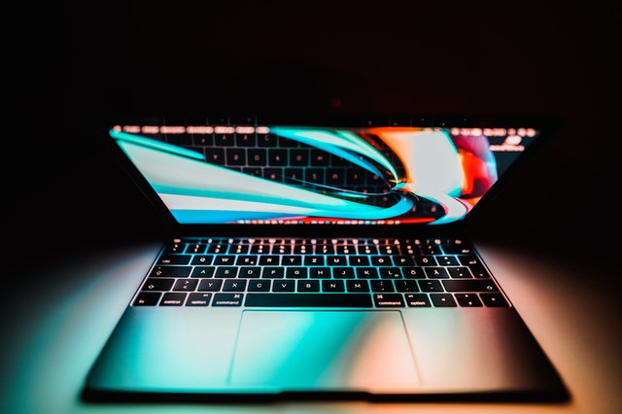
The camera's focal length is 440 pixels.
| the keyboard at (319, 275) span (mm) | 271 |
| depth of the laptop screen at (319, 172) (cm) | 35 |
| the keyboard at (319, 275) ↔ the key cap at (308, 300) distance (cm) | 3 |
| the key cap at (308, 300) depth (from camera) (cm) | 32 |
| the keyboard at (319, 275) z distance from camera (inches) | 14 |
